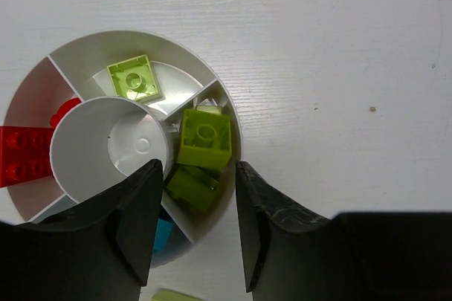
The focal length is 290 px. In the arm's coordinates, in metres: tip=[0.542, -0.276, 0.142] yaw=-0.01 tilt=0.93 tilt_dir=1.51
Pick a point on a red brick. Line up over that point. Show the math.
Red brick: pixel (13, 155)
Spot straight below the gripper: (197, 164)
Error right in the image ≈ -0.097 m
Error up in the image ≈ 0.005 m
Image right, in the arm's axes = (cos(yaw), sin(yaw)) = (cos(-0.01), sin(-0.01)) = (1.000, -0.010)
Image up, in the arm's axes = (-sin(yaw), cos(yaw)) = (0.010, 1.000)
Move = error right * image right + error up * image up = -0.097 * (1.000, -0.010) + 0.005 * (0.010, 1.000) = (-0.097, 0.006) m
Target = tip + move = (0.542, -0.276) + (-0.097, 0.006) = (0.445, -0.270) m
Length of the move = sqrt((-0.097)^2 + 0.006^2) = 0.097 m
Lined up before the move (within 0.02 m)? 0.097 >= 0.02, so no
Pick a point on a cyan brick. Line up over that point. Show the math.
Cyan brick: pixel (162, 234)
Spot straight below the gripper: (197, 164)
Error right in the image ≈ -0.021 m
Error up in the image ≈ -0.044 m
Image right, in the arm's axes = (cos(yaw), sin(yaw)) = (cos(-0.01), sin(-0.01)) = (1.000, -0.010)
Image up, in the arm's axes = (-sin(yaw), cos(yaw)) = (0.010, 1.000)
Move = error right * image right + error up * image up = -0.021 * (1.000, -0.010) + (-0.044) * (0.010, 1.000) = (-0.021, -0.044) m
Target = tip + move = (0.542, -0.276) + (-0.021, -0.044) = (0.521, -0.320) m
Length of the move = sqrt((-0.021)^2 + (-0.044)^2) = 0.049 m
Lined up before the move (within 0.02 m)? 0.049 >= 0.02, so no
